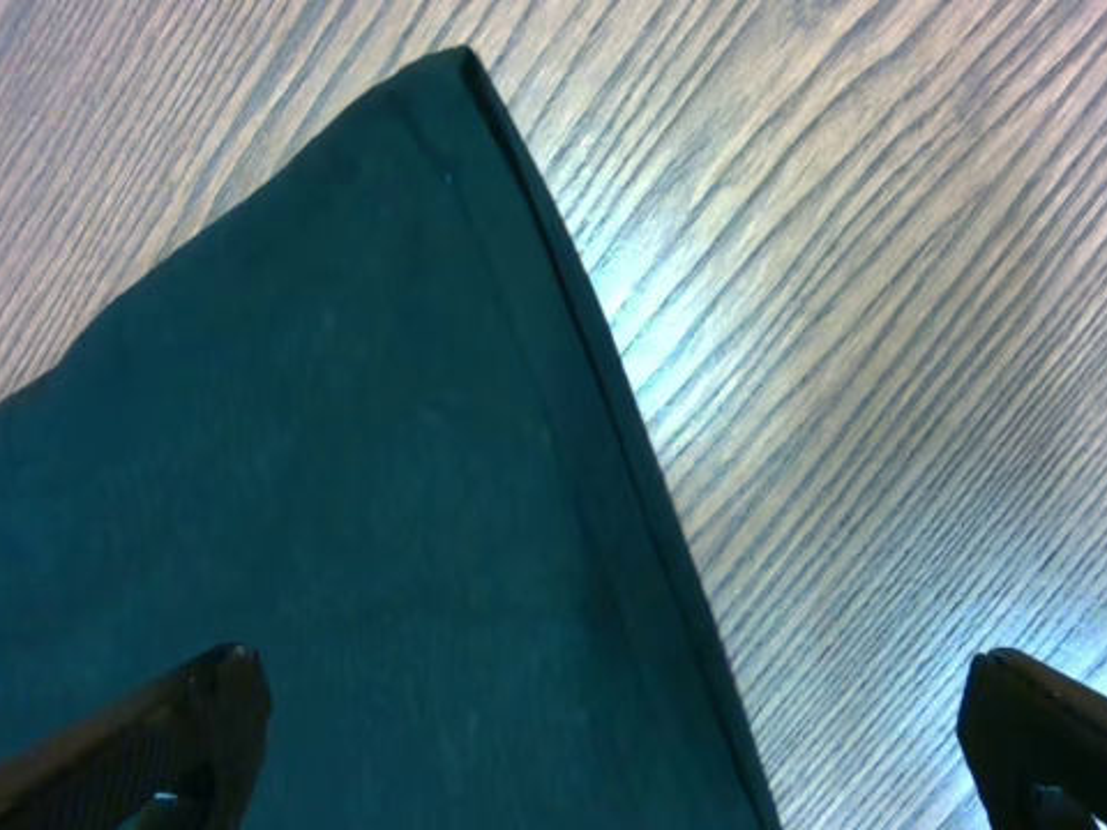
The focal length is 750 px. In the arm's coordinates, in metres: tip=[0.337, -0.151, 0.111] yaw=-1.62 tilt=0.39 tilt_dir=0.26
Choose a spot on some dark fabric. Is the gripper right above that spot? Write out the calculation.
Dark fabric: at (321, 464)
Where the gripper would land: (666, 511)
Gap right in the picture ~ -0.104 m
Gap up in the picture ~ 0.011 m
Picture right, in the arm's axes = (cos(yaw), sin(yaw)) = (cos(-1.62), sin(-1.62)) = (-0.049, -0.999)
Picture up, in the arm's axes = (-sin(yaw), cos(yaw)) = (0.999, -0.049)
Move = gap right * picture right + gap up * picture up = -0.104 * (-0.049, -0.999) + 0.011 * (0.999, -0.049) = (0.016, 0.103) m
Target = tip + move = (0.337, -0.151) + (0.016, 0.103) = (0.353, -0.048) m
Distance to move = sqrt(0.016**2 + 0.103**2) = 0.104 m
Lined up (within 0.02 m)? 0.104 >= 0.02, so no
